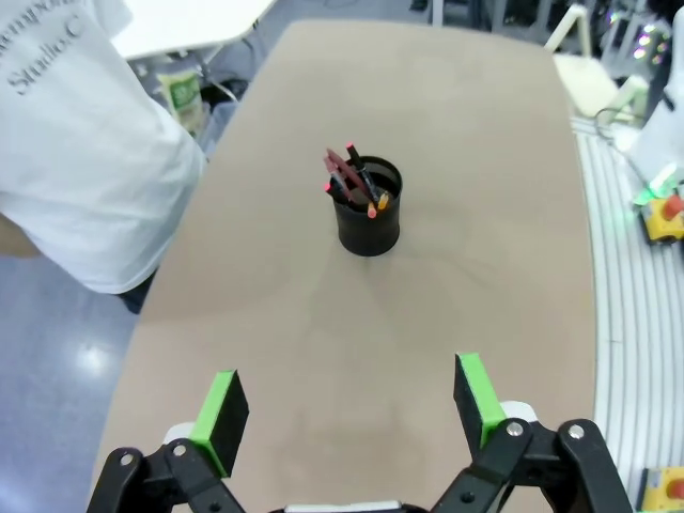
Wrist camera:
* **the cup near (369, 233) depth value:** 452 mm.
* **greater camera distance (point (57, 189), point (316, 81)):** Point (316, 81).
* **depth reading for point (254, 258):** 514 mm.
